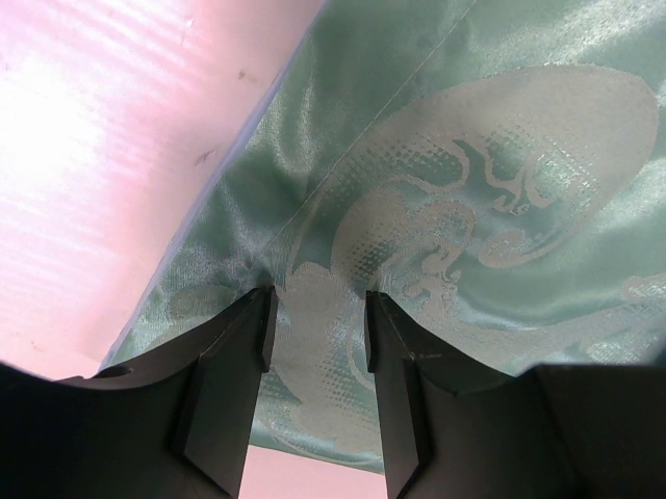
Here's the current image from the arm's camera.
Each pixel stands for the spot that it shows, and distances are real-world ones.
Prompt: For the log: distance between the point at (491, 294) and the point at (297, 184)?
Response: Looks like 86 mm.

Prompt: the depth at the point at (493, 137)?
Response: About 119 mm.

Prompt: Depth to the point at (297, 184), please.
Response: Maybe 122 mm.

Prompt: Which is at a greater distance from the camera, the point at (539, 66) or the point at (491, 294)?
Response: The point at (491, 294) is more distant.

Prompt: Estimate the depth separation of the point at (258, 431) relative to the point at (592, 382).
Response: 154 mm more distance.

Prompt: The point at (592, 382) and the point at (87, 160): distance?
Response: 126 mm

Prompt: Give the 3D distance separating the point at (258, 431) and the point at (493, 137).
Response: I get 157 mm.

Prompt: Distance of the point at (87, 160) from the lens?
Response: Maybe 113 mm.

